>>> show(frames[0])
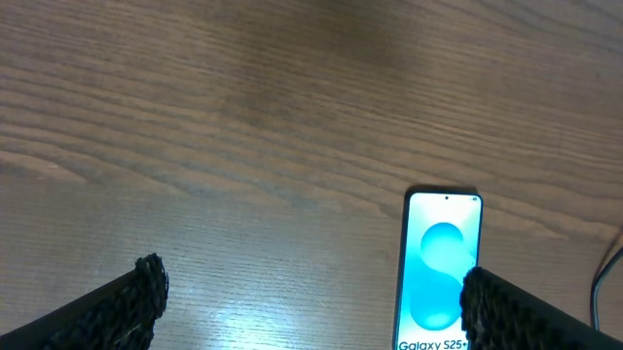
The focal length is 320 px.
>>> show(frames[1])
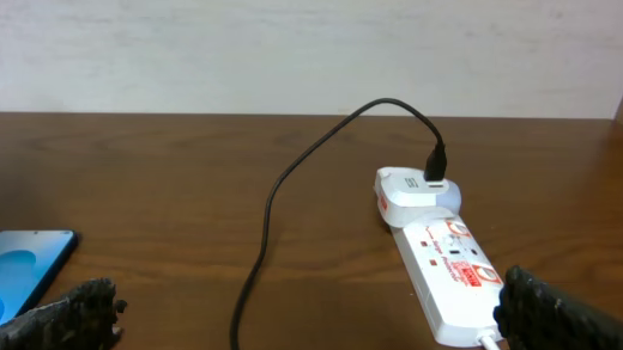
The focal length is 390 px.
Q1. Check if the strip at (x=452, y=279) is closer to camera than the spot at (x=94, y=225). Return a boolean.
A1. True

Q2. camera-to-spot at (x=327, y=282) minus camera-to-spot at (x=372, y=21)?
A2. -22.2 centimetres.

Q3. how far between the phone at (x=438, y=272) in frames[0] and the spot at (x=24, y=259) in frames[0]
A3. 34.0 centimetres.

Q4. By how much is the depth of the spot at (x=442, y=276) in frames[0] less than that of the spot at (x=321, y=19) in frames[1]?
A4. 24.7 centimetres.

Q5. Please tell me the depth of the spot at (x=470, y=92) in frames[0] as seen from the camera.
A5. 29.6 centimetres.

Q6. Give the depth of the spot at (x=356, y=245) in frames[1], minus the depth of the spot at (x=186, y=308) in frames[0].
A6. 10.2 centimetres.

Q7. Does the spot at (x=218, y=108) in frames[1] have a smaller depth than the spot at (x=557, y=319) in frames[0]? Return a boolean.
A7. False

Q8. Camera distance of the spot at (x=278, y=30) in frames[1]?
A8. 54.2 centimetres.

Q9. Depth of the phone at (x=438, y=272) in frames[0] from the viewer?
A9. 29.0 centimetres.

